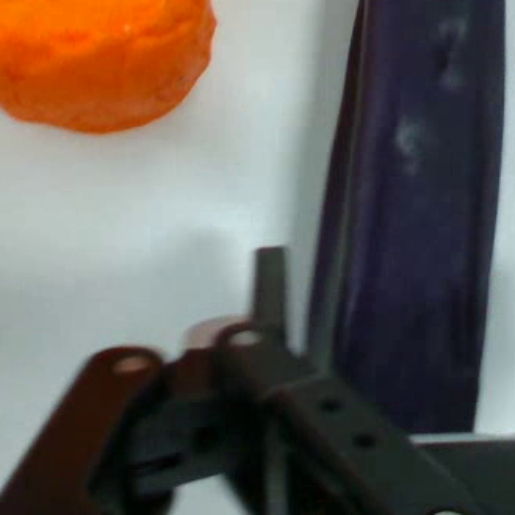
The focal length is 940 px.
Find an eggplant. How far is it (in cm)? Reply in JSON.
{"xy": [426, 115], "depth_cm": 21.3}
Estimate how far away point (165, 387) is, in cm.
13.8
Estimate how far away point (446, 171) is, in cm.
21.2
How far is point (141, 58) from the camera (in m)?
0.194
